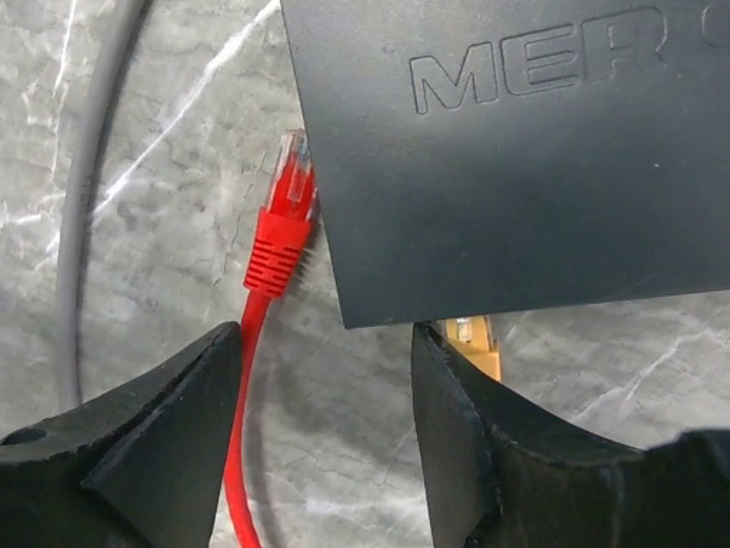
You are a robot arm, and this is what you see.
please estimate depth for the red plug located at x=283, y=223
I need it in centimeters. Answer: 14.5 centimeters.
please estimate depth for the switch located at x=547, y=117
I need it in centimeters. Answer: 11.0 centimeters.
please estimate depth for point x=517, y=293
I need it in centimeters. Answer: 12.0 centimeters.
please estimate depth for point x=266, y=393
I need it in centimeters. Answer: 16.9 centimeters.
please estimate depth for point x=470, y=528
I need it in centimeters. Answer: 7.7 centimeters.
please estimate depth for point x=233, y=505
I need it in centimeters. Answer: 17.6 centimeters.
